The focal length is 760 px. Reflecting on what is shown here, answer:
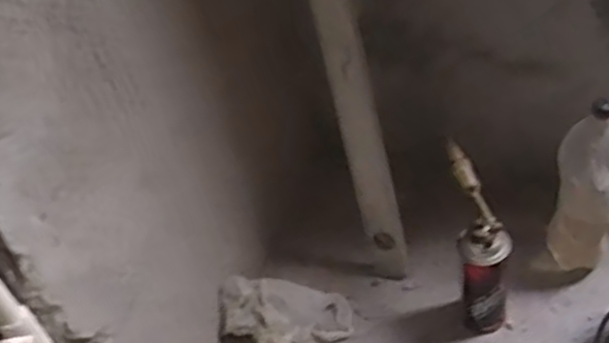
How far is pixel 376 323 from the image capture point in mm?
1134

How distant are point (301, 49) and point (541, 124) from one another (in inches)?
15.63

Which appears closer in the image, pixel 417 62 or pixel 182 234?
pixel 182 234

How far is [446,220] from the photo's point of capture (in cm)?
121.1

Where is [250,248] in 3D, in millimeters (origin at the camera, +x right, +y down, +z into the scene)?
(-77, 117, 1183)

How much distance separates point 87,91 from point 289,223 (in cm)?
53.9

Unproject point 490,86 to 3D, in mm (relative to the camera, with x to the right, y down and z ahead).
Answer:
(299, -138, 1203)

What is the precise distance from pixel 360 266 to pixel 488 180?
25.3cm

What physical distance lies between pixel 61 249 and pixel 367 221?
467 mm

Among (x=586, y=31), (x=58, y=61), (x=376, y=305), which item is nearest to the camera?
(x=58, y=61)

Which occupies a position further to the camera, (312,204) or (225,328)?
(312,204)

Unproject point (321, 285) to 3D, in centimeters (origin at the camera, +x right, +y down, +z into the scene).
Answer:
(2.9, 17.9, 120.7)

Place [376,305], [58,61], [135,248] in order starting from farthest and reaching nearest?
[376,305] > [135,248] > [58,61]

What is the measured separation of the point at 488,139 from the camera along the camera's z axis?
1253 millimetres

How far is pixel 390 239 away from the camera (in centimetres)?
114.3

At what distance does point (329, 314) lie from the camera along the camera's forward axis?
3.739 ft

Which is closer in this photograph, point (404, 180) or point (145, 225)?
point (145, 225)

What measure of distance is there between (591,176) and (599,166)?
17 mm

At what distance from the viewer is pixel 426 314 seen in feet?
3.787

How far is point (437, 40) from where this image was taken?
1.205 metres

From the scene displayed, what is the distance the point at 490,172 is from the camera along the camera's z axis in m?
1.238

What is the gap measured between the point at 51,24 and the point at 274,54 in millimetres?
488

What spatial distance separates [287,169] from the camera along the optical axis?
127.9 cm
